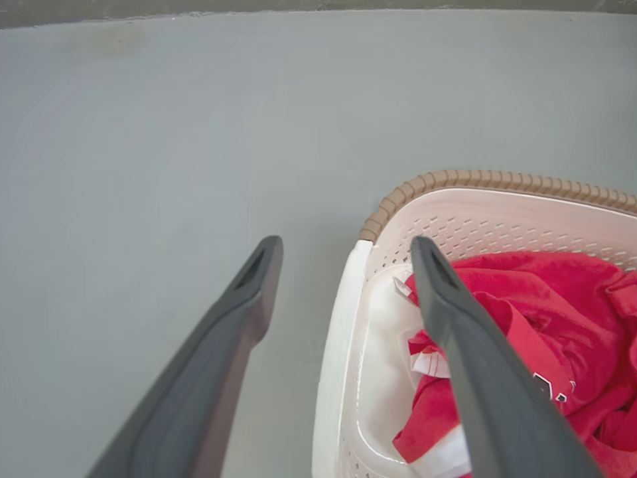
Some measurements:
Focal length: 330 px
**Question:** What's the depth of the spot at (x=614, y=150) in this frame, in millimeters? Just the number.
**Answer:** 358

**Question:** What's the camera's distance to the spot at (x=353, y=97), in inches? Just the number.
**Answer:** 13.6

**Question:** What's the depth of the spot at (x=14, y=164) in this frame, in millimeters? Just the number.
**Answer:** 295

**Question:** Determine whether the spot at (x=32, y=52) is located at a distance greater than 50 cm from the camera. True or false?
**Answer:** false

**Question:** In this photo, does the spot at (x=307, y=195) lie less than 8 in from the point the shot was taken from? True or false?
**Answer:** false

